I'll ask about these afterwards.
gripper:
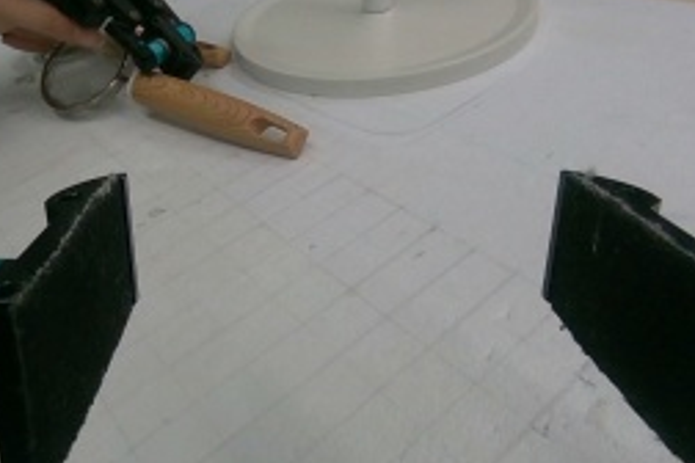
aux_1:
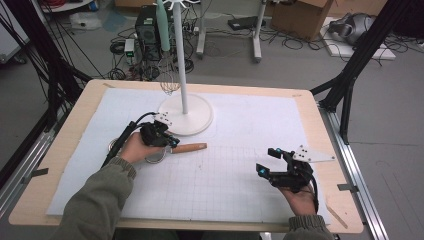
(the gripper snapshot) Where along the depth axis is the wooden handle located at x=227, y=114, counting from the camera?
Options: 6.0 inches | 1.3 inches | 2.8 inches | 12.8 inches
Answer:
12.8 inches
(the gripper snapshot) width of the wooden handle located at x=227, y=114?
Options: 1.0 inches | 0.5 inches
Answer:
1.0 inches
